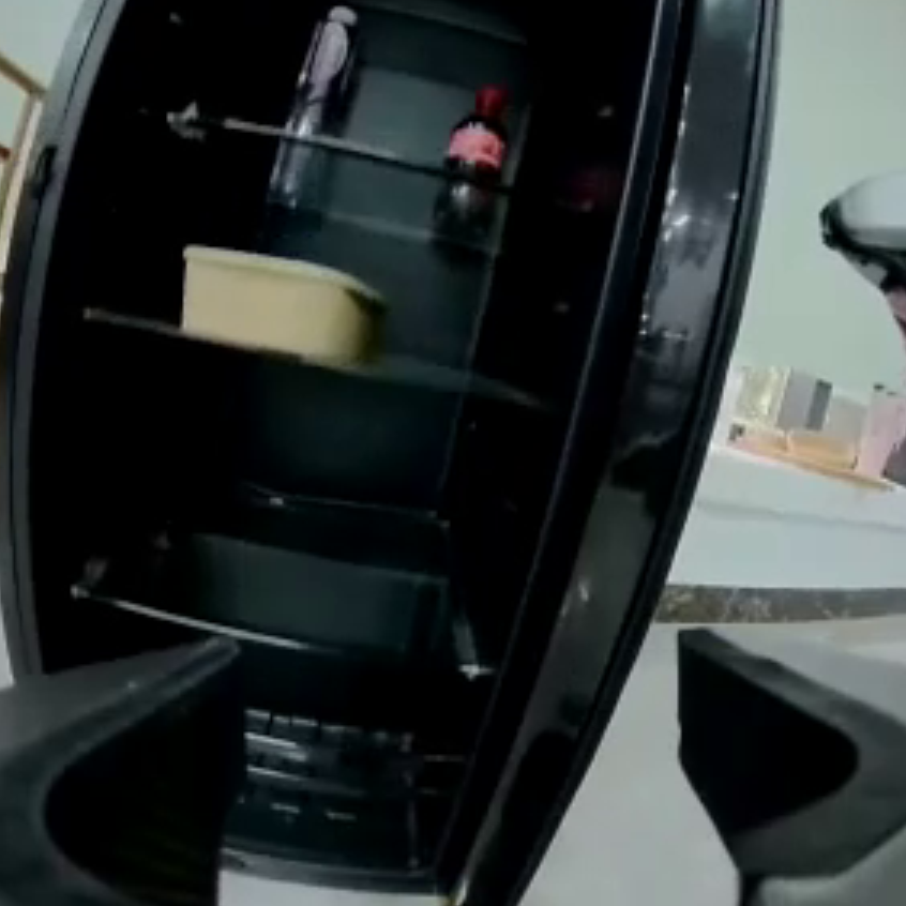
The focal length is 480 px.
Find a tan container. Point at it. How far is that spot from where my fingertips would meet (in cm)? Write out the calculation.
Where the fingertips would meet: pixel (505, 634), depth: about 11.0 cm
Tan container: pixel (287, 306), depth: about 26.8 cm
Forward = object depth - fingertip depth = 26.8 - 11.0 = 15.8 cm
Right of the fingertips: about -11.5 cm
Down from the fingertips: about -11.4 cm
Total distance = sqrt(forward^2 + right^2 + down^2) = sqrt(15.8^2 + (-11.5)^2 + (-11.4)^2) = 22.6 cm
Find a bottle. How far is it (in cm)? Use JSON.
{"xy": [329, 59], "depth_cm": 44.6}
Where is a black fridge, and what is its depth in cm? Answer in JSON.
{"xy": [428, 541], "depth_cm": 52.6}
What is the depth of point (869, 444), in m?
1.138
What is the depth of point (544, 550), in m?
0.268
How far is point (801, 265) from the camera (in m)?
1.146
